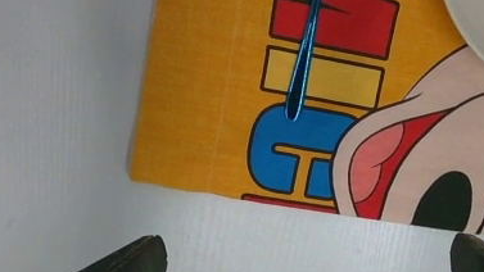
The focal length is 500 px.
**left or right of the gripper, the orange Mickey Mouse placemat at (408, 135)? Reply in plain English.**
The side of the gripper that the orange Mickey Mouse placemat at (408, 135) is on is the right.

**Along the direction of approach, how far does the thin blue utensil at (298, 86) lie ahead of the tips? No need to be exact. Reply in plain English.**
The approach depth from the fingertips to the thin blue utensil at (298, 86) is about 16 centimeters.

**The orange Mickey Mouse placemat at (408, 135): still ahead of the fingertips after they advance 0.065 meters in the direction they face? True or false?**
true

